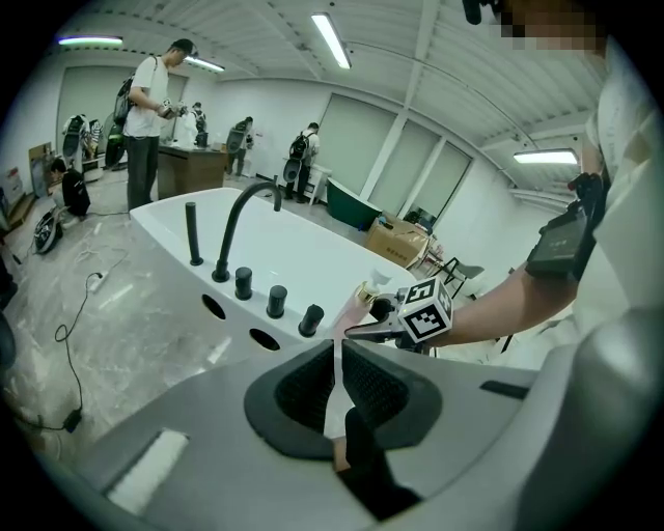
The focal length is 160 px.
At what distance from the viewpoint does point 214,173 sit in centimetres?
128.5

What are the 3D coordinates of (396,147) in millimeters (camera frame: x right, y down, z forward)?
(1394, -2566, 2905)

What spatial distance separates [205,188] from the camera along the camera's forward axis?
127.3cm

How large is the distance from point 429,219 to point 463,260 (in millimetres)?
1428

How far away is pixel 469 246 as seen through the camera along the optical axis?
125.31 inches

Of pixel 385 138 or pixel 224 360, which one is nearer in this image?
pixel 224 360

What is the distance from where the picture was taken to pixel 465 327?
0.22 m

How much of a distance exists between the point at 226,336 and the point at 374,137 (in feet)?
13.53

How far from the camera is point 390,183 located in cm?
330.4

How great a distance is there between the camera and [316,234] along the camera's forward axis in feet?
2.85

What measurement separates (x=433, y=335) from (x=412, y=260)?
2.31 meters

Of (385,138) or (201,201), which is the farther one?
(385,138)

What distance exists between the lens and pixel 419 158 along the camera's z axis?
2.88 m

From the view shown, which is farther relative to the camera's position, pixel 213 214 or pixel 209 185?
pixel 209 185

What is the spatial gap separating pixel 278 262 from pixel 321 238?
1.145 ft

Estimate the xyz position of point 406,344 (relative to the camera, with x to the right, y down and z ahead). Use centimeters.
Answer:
(12.9, 14.8, 24.8)

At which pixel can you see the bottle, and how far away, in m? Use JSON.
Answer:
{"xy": [361, 306], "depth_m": 0.281}

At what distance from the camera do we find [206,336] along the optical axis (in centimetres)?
61.3
